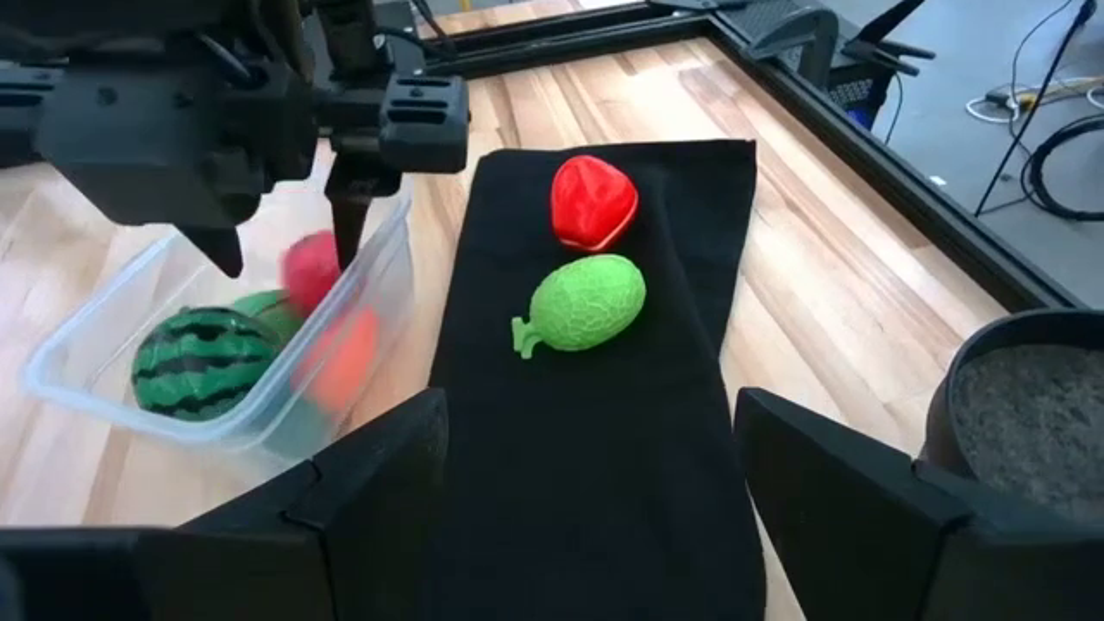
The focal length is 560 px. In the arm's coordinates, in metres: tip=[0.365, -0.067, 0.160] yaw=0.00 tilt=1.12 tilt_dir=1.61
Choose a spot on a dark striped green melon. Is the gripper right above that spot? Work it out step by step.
Dark striped green melon: at (204, 356)
Where the gripper would land: below the picture
Error right in the picture ≈ -0.169 m
Error up in the picture ≈ 0.094 m
Picture right, in the arm's axes = (cos(yaw), sin(yaw)) = (cos(0.00), sin(0.00)) = (1.000, 0.000)
Picture up, in the arm's axes = (-sin(yaw), cos(yaw)) = (0.000, 1.000)
Move = error right × picture right + error up × picture up = -0.169 × (1.000, 0.000) + 0.094 × (0.000, 1.000) = (-0.169, 0.094) m
Target = tip + move = (0.365, -0.067) + (-0.169, 0.094) = (0.196, 0.027) m
Distance to move = √((-0.169)² + 0.094²) = 0.193 m
Lined up (within 0.02 m)? 0.193 ≥ 0.02, so no
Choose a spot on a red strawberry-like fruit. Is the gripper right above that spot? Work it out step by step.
Red strawberry-like fruit: at (595, 199)
Where the gripper would land: below the picture
Error right in the picture ≈ 0.010 m
Error up in the picture ≈ 0.240 m
Picture right, in the arm's axes = (cos(yaw), sin(yaw)) = (cos(0.00), sin(0.00)) = (1.000, 0.000)
Picture up, in the arm's axes = (-sin(yaw), cos(yaw)) = (0.000, 1.000)
Move = error right × picture right + error up × picture up = 0.010 × (1.000, 0.000) + 0.240 × (0.000, 1.000) = (0.010, 0.240) m
Target = tip + move = (0.365, -0.067) + (0.010, 0.240) = (0.375, 0.173) m
Distance to move = √(0.010² + 0.240²) = 0.240 m
Lined up (within 0.02 m)? 0.240 ≥ 0.02, so no
